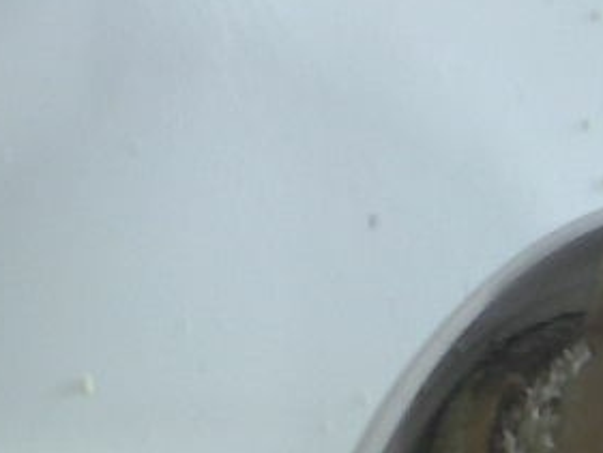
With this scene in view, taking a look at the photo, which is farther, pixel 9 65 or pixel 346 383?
pixel 346 383

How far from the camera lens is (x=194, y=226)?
0.26 meters

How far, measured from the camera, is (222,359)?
25.7 cm

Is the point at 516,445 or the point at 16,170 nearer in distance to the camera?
the point at 516,445

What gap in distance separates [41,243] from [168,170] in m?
0.04

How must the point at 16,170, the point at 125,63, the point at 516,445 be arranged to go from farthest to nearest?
the point at 125,63
the point at 16,170
the point at 516,445

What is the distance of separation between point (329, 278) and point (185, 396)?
5.4cm

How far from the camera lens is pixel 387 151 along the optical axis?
0.30 m

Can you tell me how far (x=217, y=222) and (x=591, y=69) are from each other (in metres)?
0.14

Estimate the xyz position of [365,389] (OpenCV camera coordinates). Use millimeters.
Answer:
(17, 45, 274)

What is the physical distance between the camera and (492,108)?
0.32m

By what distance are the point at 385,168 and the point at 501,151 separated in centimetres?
4.2

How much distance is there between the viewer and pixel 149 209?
10.18 inches

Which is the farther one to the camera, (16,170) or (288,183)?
(288,183)

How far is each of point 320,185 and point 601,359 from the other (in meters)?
0.16

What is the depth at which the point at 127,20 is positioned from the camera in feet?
0.89

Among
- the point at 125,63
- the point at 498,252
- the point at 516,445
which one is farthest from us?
the point at 498,252

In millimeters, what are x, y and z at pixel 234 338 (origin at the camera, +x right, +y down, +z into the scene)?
(-17, 29, 260)

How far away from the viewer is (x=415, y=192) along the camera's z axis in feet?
0.97

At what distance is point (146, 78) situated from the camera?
268mm

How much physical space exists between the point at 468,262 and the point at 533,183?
0.04 meters

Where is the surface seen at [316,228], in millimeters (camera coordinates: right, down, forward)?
(4, 1, 280)

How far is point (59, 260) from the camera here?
24.4 centimetres
